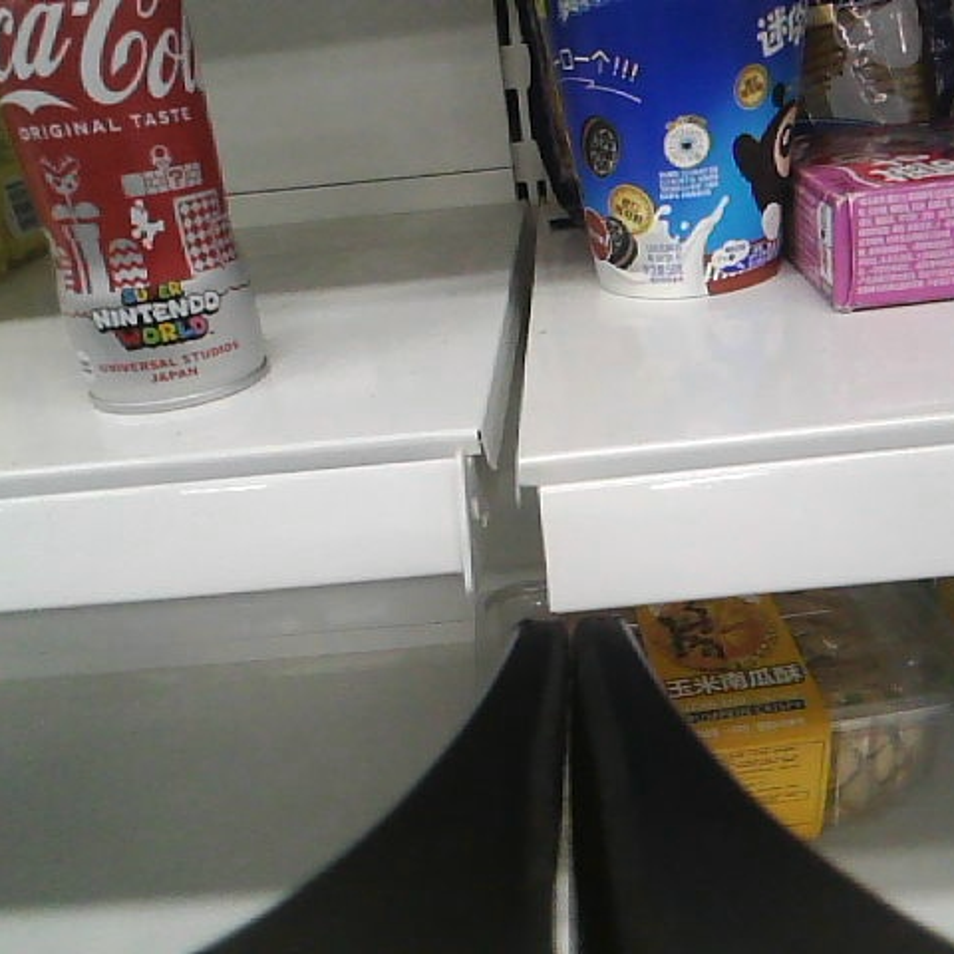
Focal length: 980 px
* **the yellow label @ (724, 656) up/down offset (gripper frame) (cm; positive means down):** 19.6
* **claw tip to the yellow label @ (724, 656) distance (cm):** 37.3
